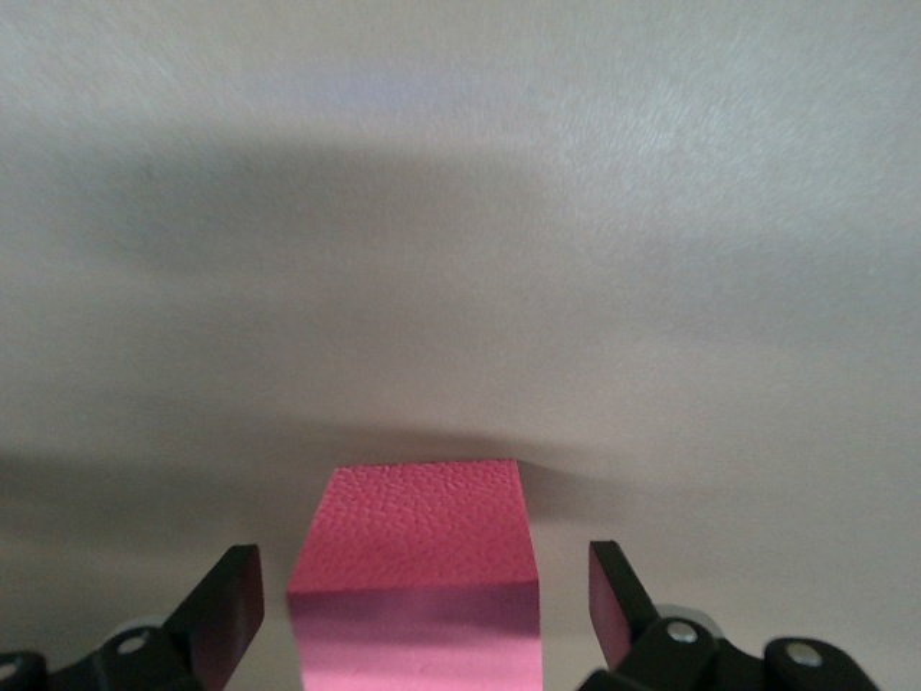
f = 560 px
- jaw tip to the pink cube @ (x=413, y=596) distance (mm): 33
